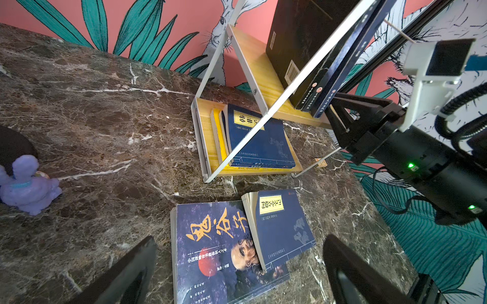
Is the claw right of the navy labelled book at (278, 224)? Write 1 for yes and 0 for no. Answer: 0
In the wrist camera image, which vertical direction is the yellow book at (219, 139) from the navy labelled book at (278, 224)? Reply with down or up. Answer: Up.
Looking from the yellow label at (271, 203) in the image, is the yellow book at (219, 139) up or down? Answer: Up.
quick one: gripper goes right, does it move away from the yellow label at (271, 203)? Write 1 for yes and 0 for no. Answer: 0
Is the yellow book at (219, 139) over to the right of my hand? Write 1 for yes and 0 for no. Answer: 0
